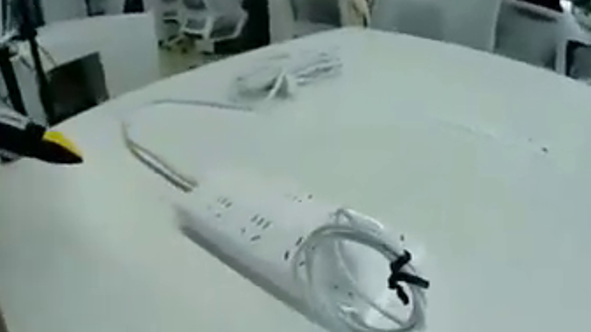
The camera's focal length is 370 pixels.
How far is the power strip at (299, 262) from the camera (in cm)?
30.0
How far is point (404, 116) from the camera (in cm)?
52.3
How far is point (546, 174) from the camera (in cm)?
39.1
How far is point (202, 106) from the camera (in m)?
0.580
